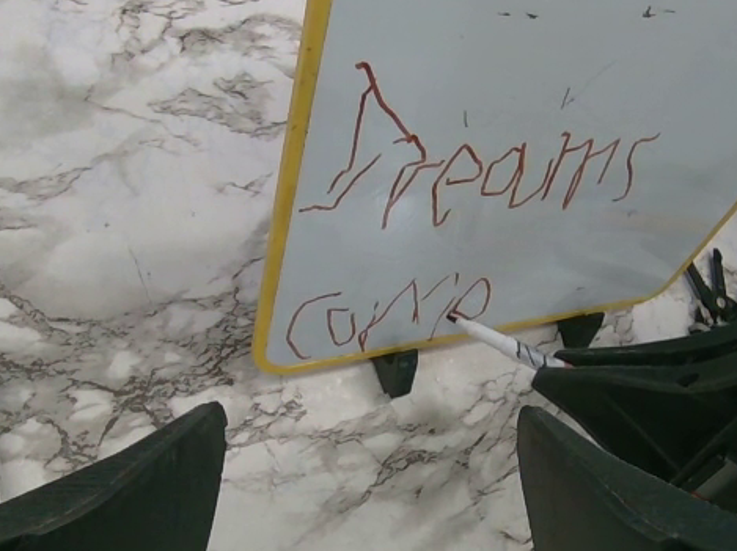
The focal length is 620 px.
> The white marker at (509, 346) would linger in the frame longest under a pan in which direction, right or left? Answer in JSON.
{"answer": "right"}
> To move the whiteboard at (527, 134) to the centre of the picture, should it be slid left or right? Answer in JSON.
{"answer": "left"}
